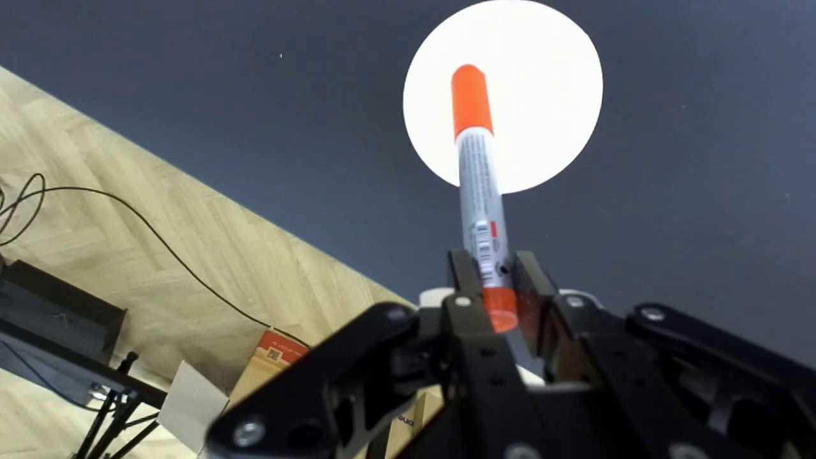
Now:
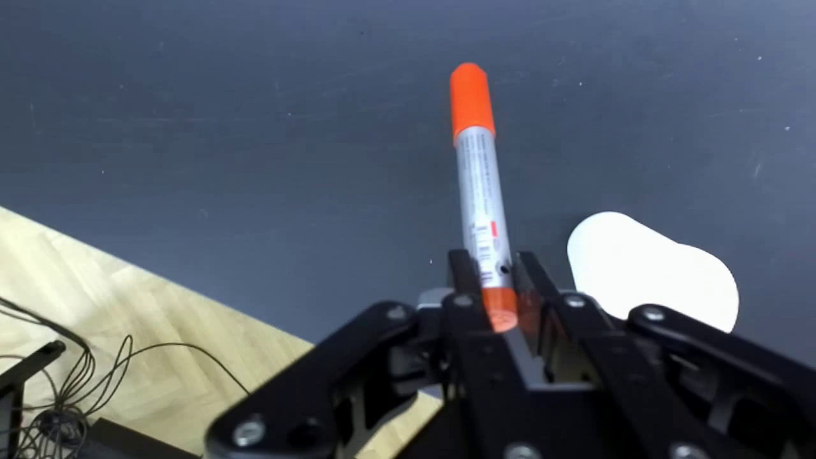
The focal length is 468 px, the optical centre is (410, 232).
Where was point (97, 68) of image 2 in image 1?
out of view
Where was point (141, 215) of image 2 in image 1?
out of view
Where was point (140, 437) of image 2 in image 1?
[61, 284]
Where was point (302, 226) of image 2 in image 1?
out of view
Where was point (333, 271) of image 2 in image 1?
[163, 54]
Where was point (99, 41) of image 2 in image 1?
out of view
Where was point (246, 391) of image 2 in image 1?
[171, 252]
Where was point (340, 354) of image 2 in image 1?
on the gripper
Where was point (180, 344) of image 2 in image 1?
[100, 192]
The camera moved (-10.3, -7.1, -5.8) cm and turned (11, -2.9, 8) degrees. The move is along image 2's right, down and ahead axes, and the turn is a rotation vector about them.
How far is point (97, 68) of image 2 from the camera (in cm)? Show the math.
Match in image 1: out of view, so can't triangulate
Depth ≈ 38.0 cm
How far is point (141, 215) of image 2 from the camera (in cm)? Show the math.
Match in image 1: out of view, so can't triangulate
Depth ≈ 42.2 cm
